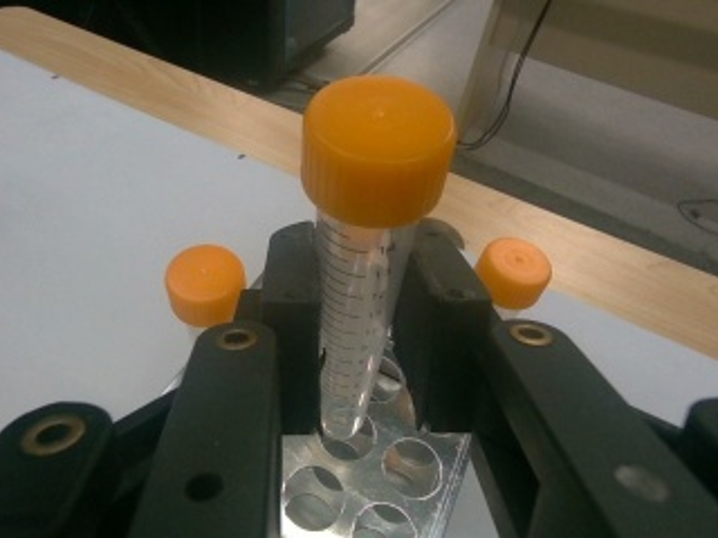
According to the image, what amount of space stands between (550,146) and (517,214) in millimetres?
1485

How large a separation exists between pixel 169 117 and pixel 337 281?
404mm

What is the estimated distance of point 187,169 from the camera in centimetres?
34.8

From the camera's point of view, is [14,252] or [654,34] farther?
[654,34]

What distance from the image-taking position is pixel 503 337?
75 millimetres

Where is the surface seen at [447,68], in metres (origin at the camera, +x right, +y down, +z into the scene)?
(0.358, -0.820, 2.019)

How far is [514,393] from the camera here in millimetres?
66

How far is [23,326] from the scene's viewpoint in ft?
0.817

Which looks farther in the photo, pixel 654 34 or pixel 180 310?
pixel 654 34

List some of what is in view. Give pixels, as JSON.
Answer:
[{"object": "clear tube", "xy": [362, 303]}]

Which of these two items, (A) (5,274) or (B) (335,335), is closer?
(B) (335,335)

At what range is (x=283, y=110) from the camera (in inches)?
17.71

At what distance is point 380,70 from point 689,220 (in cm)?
118.3

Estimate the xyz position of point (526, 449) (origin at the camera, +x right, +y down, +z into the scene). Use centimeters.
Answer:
(2.0, 2.2, 6.2)

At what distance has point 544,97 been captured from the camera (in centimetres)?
195.8

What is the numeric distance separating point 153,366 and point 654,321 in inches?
12.48

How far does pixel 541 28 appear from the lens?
1282 mm

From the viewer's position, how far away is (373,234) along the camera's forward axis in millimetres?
67
